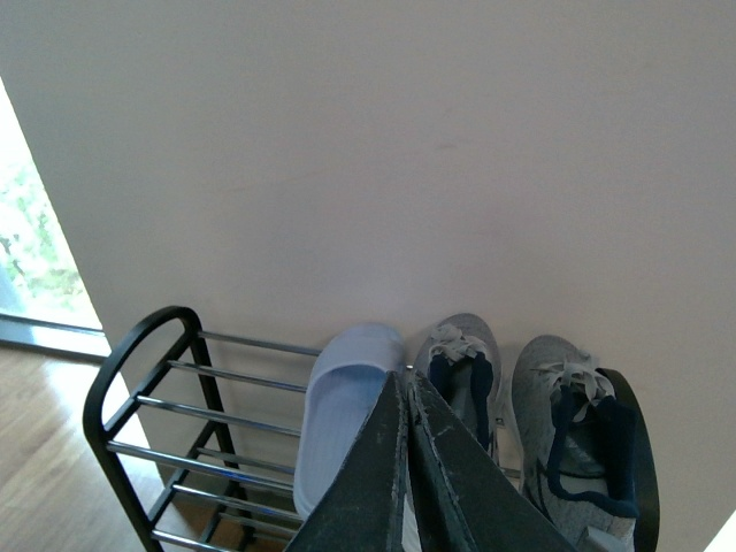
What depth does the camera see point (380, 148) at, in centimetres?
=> 46.7
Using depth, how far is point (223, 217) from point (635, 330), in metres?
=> 0.491
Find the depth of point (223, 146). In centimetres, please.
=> 50.1
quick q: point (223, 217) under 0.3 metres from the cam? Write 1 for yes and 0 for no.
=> 0
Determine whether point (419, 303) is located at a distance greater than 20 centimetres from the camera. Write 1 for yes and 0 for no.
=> 1
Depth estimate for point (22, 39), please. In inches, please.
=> 19.0
